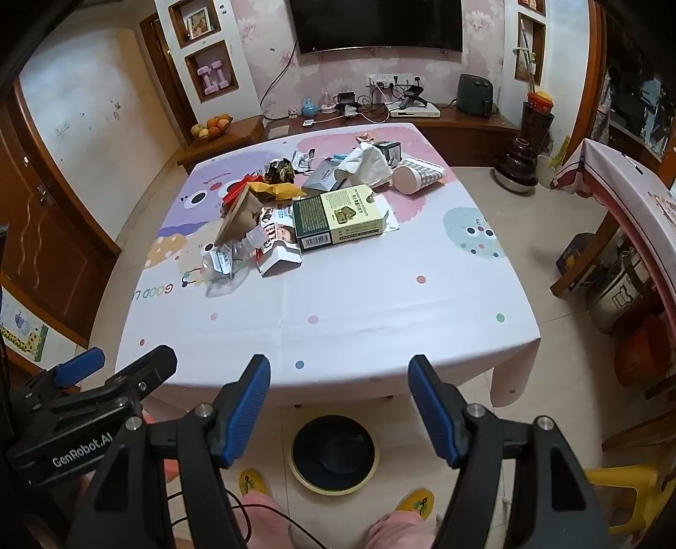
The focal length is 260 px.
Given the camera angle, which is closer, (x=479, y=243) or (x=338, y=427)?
(x=479, y=243)

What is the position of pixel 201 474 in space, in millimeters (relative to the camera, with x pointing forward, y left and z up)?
(50, 38, -51)

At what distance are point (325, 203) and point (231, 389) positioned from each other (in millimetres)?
339

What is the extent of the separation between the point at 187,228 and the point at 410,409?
0.853 meters

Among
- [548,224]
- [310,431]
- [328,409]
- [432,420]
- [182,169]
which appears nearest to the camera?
[432,420]

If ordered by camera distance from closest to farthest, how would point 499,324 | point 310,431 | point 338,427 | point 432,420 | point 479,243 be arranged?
point 432,420 → point 499,324 → point 479,243 → point 310,431 → point 338,427

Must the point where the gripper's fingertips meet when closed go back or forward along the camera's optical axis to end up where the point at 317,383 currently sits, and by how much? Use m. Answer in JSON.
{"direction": "forward", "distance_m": 0.146}

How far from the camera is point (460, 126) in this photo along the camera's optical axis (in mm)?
1229

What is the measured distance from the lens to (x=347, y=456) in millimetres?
740

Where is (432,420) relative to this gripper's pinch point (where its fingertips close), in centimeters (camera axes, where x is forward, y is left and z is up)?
(-4.4, -3.5, -1.3)

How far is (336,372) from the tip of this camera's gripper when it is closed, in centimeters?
15.6

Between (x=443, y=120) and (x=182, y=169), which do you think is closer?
(x=443, y=120)

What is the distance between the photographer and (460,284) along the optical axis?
0.312 m

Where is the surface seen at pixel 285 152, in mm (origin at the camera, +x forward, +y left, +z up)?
(568, 132, 342)

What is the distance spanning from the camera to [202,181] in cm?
56.1

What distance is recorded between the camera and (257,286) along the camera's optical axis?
35.3 cm

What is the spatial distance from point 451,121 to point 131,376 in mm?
1746

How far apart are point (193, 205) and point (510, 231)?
4.735ft

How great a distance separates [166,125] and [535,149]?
12.025 feet

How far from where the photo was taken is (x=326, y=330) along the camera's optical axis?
11.96 inches

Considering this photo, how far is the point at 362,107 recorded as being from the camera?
1.385 m

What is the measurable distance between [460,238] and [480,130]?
148.6 cm

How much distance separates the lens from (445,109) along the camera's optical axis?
134.6 cm

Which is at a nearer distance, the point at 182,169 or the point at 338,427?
the point at 338,427

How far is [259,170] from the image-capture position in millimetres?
534

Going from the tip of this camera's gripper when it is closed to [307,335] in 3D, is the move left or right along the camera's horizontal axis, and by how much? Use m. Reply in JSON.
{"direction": "left", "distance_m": 0.038}

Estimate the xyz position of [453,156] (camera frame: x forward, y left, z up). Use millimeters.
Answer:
(1431, -763, 885)
